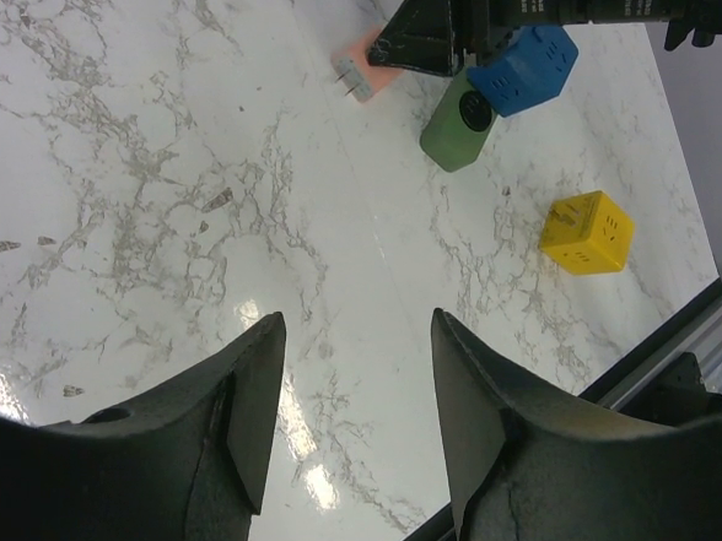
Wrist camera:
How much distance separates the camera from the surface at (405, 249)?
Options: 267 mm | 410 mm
410 mm
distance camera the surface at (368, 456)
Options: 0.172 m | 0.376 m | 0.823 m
0.376 m
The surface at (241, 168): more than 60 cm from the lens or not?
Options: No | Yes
No
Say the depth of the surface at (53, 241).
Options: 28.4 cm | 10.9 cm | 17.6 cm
28.4 cm
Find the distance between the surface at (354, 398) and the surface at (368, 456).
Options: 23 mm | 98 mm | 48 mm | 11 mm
48 mm
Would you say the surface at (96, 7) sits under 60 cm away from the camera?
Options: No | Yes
Yes
